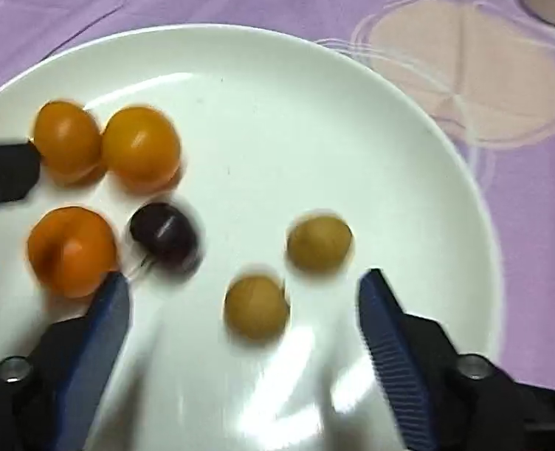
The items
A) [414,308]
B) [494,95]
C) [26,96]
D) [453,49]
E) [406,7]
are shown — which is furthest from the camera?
[406,7]

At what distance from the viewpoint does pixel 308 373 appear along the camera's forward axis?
166 mm

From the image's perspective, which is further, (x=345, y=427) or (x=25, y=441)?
(x=345, y=427)

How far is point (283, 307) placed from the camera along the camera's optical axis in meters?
0.17

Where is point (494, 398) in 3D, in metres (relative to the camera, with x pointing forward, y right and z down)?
(0.074, 0.041, 0.033)

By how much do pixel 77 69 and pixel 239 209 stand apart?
117 mm

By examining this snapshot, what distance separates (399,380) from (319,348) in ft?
0.26

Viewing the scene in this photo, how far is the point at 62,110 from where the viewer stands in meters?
0.18

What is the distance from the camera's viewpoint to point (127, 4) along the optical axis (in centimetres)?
29.6

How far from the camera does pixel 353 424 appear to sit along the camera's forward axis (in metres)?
0.15

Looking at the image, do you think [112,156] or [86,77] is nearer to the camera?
[112,156]

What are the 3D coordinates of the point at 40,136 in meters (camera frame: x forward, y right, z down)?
(0.181, -0.106, -0.038)

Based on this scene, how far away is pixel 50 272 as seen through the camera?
14.6 cm

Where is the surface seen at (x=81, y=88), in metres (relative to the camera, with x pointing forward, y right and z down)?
(0.219, -0.105, -0.071)

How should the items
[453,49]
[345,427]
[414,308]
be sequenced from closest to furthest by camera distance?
[345,427], [414,308], [453,49]

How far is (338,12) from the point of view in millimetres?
302

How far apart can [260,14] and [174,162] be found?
0.17 meters

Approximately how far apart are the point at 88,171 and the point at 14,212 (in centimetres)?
4.5

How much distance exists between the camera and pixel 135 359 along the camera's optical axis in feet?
0.54

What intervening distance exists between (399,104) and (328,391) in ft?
0.43

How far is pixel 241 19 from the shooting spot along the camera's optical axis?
0.962 feet

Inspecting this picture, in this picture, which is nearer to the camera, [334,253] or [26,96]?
[334,253]

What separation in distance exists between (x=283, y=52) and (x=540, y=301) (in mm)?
181
